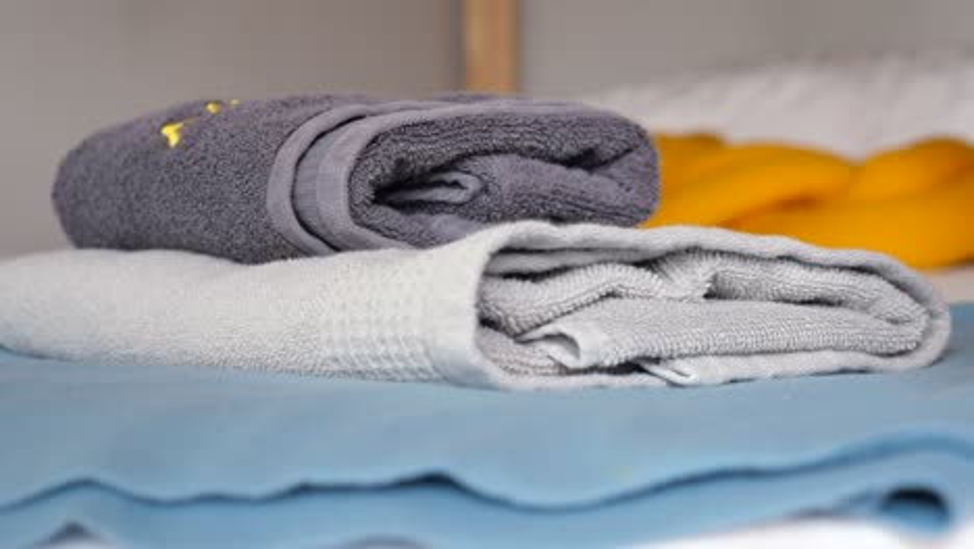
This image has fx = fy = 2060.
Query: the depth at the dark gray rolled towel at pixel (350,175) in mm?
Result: 816 millimeters.
